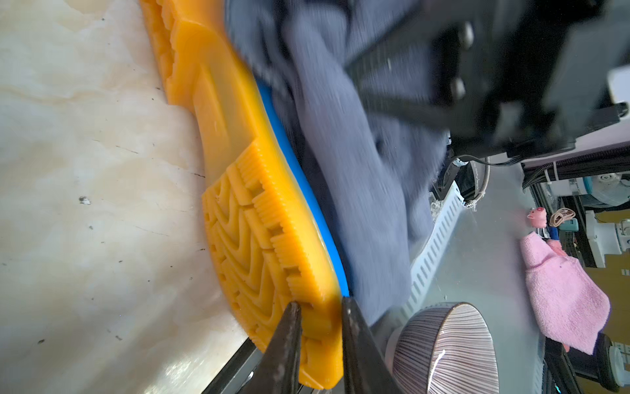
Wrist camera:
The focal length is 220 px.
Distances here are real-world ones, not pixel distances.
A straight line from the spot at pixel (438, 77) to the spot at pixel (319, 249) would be 10 cm long.
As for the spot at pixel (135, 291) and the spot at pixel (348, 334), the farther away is the spot at pixel (135, 291).
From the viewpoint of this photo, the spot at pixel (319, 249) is 9 cm away.
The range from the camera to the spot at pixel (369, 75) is 10 cm.
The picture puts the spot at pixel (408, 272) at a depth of 12 cm.
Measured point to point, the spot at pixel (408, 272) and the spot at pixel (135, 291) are 15 cm apart.
